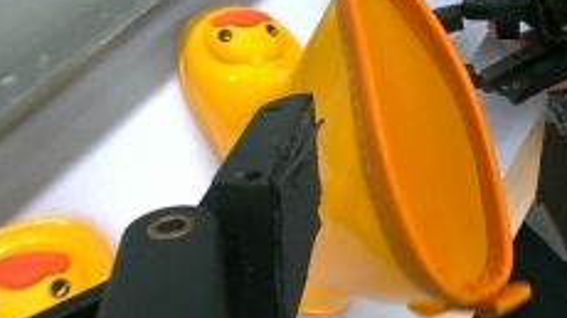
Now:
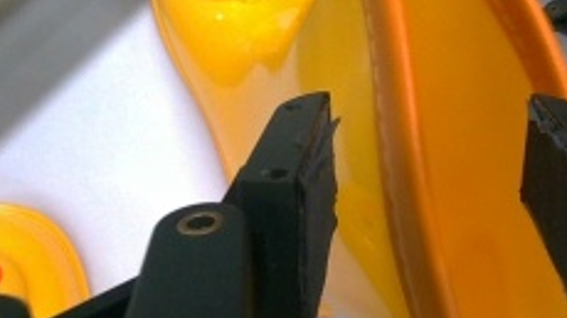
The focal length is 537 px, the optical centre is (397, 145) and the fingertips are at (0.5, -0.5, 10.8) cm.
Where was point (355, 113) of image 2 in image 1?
[339, 129]
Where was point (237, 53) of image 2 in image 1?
[247, 103]
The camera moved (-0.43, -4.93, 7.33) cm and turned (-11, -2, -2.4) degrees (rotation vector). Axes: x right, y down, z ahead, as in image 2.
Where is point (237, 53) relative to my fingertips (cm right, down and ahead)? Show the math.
In image 1: (247, 103)
Lens distortion: small
Corrected for the turn = (247, 103) rotated by (11, 2, 2.4) degrees = (266, -9)
Shift in y = -9 - 53 = -62 px
Pixels from centre = -9 - 145 = -154 px
Depth = (focal length · move down - pixels from centre · move ahead) / shift = (537 · (-4.93) - (-154) · 7.33) / (-62) = (-2647.41 - (-1128.82)) / (-62) = -1518.59 / (-62) = 24.5 cm
Right of the camera = (x - centre x) · depth / focal length = (237 - 397) · 24.5 / 537 = -7.3 cm
Down from the camera = (y - centre y) · depth / focal length = (53 - 145) · 24.5 / 537 = -4.2 cm
Offset = (right, down, depth) - fingertips = (-7.3, -4.2, 24.5) - (0.5, -0.5, 10.8) = (-7.8, -3.7, 13.7) cm
Would the fingertips close on that exact spot? no
